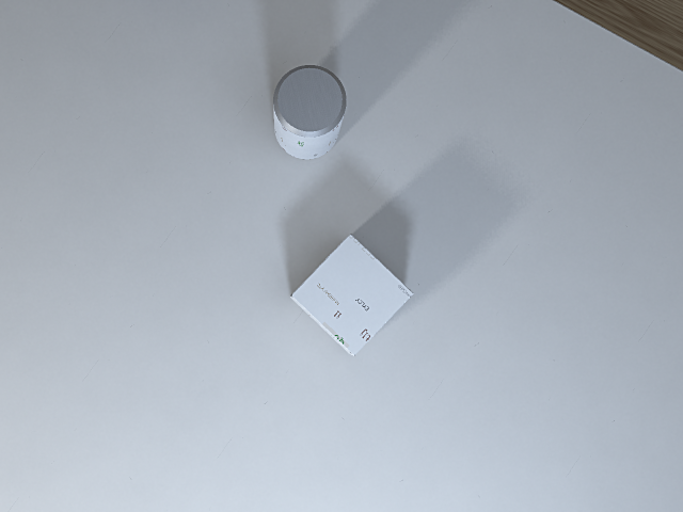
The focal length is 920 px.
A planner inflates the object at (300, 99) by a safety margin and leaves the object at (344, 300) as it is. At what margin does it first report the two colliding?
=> 8.9 cm
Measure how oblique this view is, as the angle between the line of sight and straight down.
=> 5 degrees
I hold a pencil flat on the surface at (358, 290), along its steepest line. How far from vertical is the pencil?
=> 90 degrees
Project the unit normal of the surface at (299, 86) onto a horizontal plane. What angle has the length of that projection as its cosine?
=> 90 degrees
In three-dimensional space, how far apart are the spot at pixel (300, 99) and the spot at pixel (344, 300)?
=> 19.0 cm
